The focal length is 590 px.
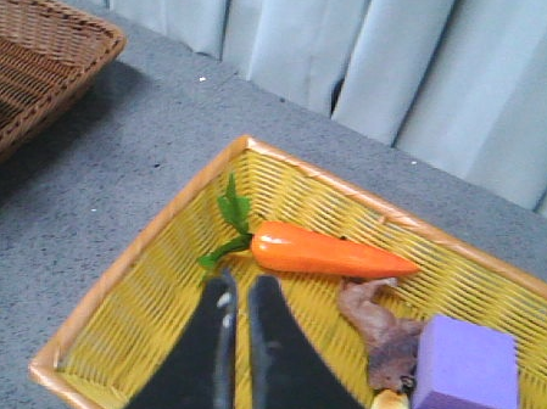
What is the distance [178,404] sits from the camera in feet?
0.241

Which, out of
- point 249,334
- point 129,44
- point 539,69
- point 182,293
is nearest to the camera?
point 249,334

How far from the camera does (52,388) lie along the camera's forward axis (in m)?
0.372

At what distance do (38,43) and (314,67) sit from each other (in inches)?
12.53

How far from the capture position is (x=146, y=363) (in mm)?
451

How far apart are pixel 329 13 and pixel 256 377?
0.561 m

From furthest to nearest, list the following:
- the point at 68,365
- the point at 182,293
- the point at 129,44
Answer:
the point at 129,44, the point at 182,293, the point at 68,365

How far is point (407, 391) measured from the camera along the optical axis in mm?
457

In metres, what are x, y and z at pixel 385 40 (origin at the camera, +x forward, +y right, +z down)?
(0.592, 0.112, -0.163)

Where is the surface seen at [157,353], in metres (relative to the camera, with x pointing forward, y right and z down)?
(0.457, -0.088, 0.112)

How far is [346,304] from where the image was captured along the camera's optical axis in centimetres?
49.6

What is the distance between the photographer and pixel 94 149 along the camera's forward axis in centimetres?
60.2

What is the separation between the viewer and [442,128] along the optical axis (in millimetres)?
659

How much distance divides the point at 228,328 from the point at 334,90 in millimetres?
601

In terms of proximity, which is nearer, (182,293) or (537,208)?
(182,293)

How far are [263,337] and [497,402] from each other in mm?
383

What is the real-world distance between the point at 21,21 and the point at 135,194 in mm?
268

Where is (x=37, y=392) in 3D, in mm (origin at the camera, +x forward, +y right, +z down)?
(432, -169, 134)

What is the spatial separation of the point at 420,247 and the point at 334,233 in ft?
0.244

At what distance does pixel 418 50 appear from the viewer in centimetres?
59.6

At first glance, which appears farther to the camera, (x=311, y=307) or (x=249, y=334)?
(x=311, y=307)

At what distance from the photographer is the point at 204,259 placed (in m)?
0.509
